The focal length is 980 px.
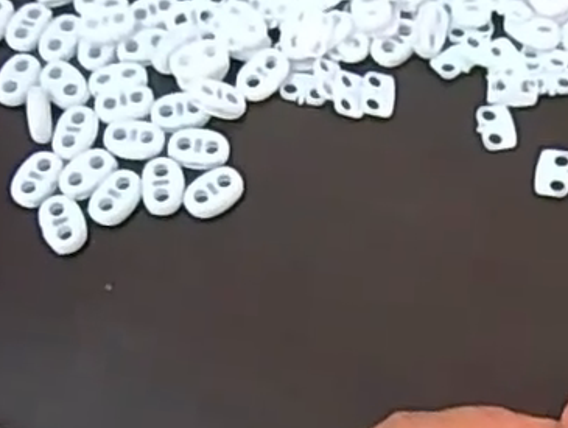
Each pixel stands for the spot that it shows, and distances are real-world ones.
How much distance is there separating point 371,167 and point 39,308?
12.7 centimetres

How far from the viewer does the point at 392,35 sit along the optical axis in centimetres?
37.7

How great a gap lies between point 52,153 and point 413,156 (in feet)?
0.434

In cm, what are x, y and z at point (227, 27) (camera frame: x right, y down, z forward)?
(-2.2, -7.2, 37.6)

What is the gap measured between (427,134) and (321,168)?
0.138 ft

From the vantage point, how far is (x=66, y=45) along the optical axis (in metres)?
0.381

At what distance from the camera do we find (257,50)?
0.374 meters

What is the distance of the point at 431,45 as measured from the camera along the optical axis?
37.7cm

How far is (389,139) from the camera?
0.364m

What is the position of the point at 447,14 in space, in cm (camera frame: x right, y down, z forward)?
(6.3, -7.7, 38.0)

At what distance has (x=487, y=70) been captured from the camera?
373mm

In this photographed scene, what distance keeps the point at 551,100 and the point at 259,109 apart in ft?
0.359

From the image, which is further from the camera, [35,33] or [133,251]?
[35,33]

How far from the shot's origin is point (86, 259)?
34.4 centimetres

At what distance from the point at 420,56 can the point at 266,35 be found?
60 mm

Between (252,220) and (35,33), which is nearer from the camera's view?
(252,220)

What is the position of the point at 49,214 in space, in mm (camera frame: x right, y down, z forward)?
(-84, 0, 348)

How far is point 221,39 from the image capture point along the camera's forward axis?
37.4 cm

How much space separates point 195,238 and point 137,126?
0.168 feet

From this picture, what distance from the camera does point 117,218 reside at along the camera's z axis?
1.146 ft
